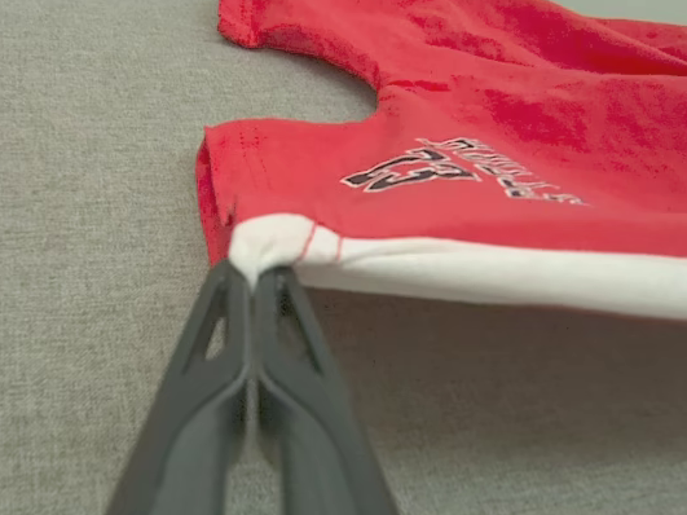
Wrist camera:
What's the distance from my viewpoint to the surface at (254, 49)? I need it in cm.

30.1

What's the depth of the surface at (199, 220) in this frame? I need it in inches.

8.0

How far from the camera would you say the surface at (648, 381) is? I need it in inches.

8.3

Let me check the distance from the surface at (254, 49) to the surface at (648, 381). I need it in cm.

21.4

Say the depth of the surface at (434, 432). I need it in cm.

17.3

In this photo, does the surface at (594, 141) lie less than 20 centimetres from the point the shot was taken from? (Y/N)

N.

